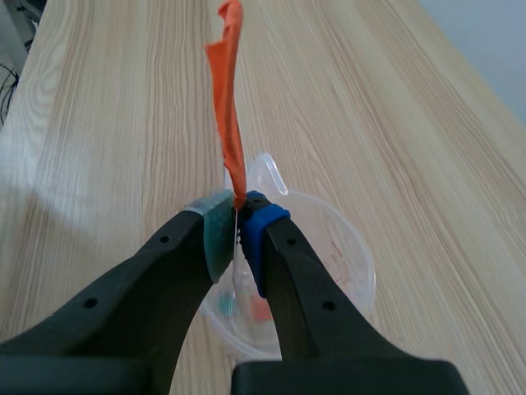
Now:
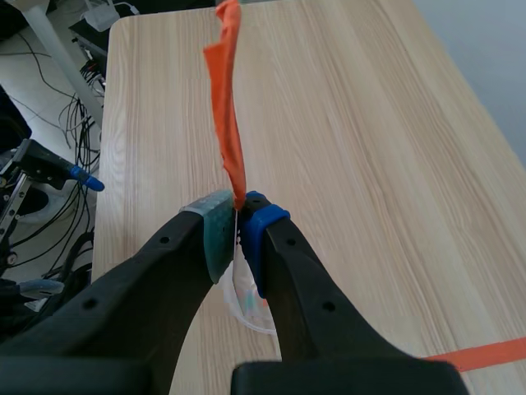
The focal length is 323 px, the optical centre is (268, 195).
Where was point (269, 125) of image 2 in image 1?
[264, 90]
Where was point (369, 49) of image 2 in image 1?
[375, 34]
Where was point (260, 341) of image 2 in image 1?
hidden
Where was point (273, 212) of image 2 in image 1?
on the gripper
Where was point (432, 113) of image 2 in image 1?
[452, 101]
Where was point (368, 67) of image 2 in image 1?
[376, 49]
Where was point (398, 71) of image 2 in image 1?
[409, 58]
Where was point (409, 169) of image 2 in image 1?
[437, 155]
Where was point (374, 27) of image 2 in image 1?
[378, 16]
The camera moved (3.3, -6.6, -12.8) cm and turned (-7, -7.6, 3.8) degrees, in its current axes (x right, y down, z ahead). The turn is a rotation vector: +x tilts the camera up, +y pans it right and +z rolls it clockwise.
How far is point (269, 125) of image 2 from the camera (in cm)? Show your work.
Match in image 1: (264, 90)
Lens distortion: small
Without the rotation = (264, 90) rotated by (7, 7.6, -3.8) degrees = (299, 43)
Disparity in y = 43 - 125 = -82 px
Pixels from centre = 43 - 195 = -152 px
Depth = (focal length · move down - pixels from centre · move ahead) / disparity = (323 · (-6.6) - (-152) · (-12.8)) / (-82) = (-2131.8 - 1945.6) / (-82) = -4077.4 / (-82) = 49.7 cm
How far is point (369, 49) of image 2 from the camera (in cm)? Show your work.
Match in image 1: (375, 34)
Lens distortion: small
Without the rotation = (375, 34) rotated by (7, 7.6, -3.8) degrees = (422, -39)
Disparity in y = -39 - 49 = -88 px
Pixels from centre = -39 - 195 = -234 px
Depth = (focal length · move down - pixels from centre · move ahead) / disparity = (323 · (-6.6) - (-234) · (-12.8)) / (-88) = (-2131.8 - 2995.2) / (-88) = -5127 / (-88) = 58.3 cm
